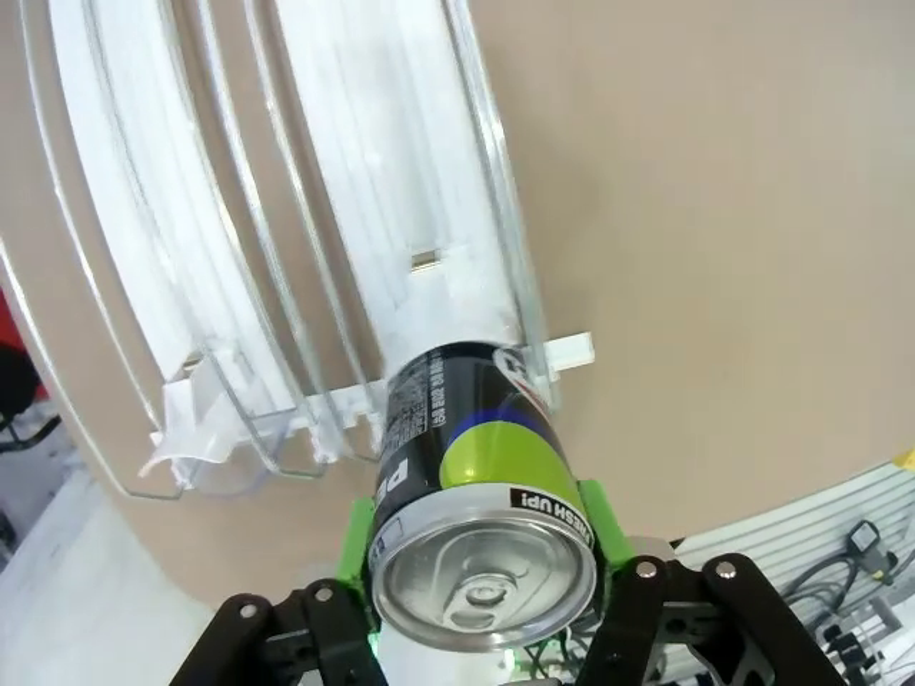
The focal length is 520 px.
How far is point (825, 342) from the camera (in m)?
0.262
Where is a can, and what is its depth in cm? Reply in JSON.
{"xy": [481, 550], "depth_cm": 10.9}
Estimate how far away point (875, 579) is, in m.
0.612
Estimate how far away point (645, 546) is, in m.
0.110
